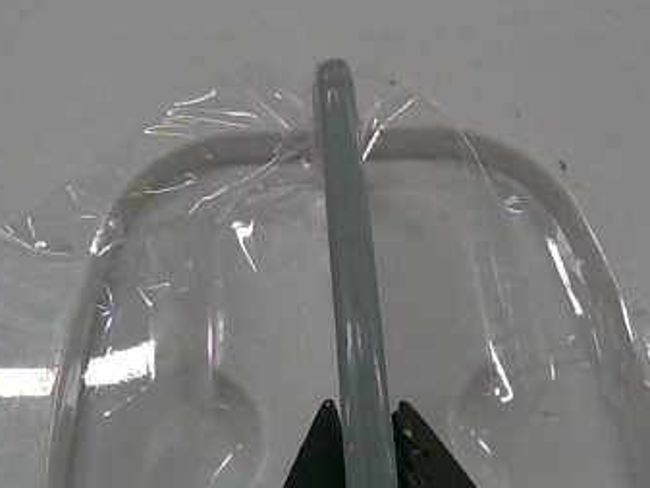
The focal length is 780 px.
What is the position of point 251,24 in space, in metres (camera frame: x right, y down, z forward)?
(-0.016, -0.048, 0.167)

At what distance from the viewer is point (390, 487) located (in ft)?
0.257

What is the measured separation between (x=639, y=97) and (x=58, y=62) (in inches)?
4.70

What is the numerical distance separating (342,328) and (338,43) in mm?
91

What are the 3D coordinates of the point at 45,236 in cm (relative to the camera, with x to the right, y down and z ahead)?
(-5.1, -0.1, 13.8)

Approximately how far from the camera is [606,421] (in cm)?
12.2

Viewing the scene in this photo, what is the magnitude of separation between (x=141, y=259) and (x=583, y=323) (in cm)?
7.7

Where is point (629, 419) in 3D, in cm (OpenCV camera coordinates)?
(4.7, 2.7, 12.2)

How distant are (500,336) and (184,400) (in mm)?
53

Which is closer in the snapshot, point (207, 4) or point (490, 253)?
point (490, 253)

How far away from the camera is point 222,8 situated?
17.0cm

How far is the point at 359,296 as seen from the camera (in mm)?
88

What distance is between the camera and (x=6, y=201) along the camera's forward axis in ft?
0.466

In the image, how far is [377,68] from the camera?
6.34 inches

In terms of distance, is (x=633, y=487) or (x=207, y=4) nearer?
(x=633, y=487)

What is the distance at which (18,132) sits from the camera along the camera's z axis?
151 millimetres

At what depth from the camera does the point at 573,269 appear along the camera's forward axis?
13.7 cm

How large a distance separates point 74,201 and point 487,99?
0.083 metres

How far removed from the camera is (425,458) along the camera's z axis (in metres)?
0.081

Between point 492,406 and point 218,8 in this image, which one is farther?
point 218,8

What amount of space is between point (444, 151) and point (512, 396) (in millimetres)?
50
